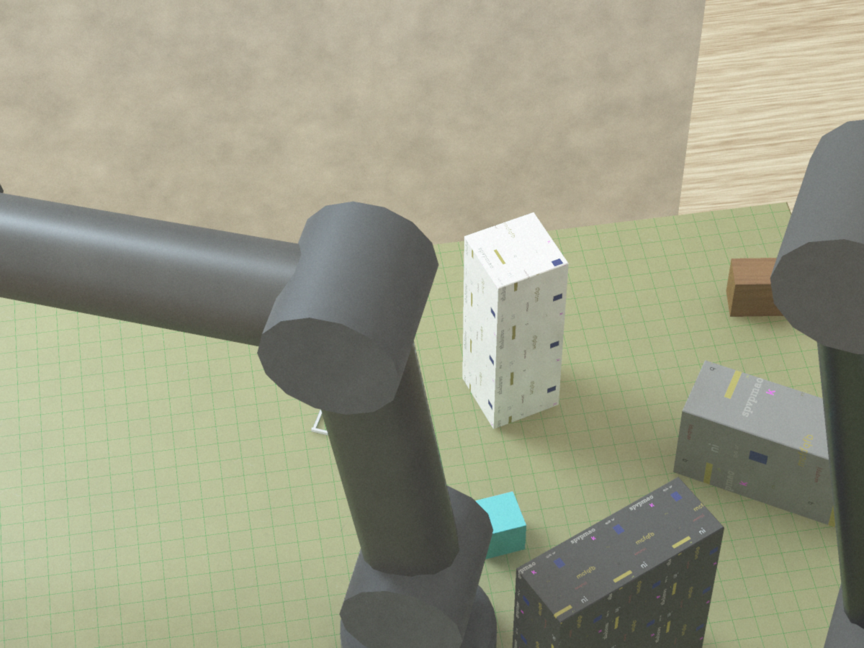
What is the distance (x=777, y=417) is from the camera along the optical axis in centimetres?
178.6

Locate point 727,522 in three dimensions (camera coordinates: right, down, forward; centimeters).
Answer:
(26.1, 17.5, 182.7)

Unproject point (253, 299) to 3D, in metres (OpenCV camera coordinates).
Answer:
(-0.121, -0.017, 1.409)

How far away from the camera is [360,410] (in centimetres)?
142.1

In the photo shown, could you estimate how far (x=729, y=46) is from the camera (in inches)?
131.77

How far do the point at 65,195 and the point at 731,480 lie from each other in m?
0.950

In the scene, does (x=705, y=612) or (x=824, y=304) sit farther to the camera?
(x=705, y=612)

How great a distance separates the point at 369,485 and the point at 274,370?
15.0 centimetres

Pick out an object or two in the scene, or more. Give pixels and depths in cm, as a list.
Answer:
- block [751, 288]: 194.8 cm

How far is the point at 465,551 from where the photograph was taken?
1.633 m

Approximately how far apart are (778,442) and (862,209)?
2.000 feet

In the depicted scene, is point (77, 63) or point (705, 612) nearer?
point (705, 612)

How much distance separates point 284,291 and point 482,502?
45.8 centimetres

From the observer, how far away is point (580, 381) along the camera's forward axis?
1.929 m

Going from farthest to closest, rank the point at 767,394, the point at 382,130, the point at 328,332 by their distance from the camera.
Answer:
the point at 382,130 → the point at 767,394 → the point at 328,332

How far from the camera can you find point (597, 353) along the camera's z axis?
1.950 meters

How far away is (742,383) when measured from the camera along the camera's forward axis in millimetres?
1810

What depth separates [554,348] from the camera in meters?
1.842
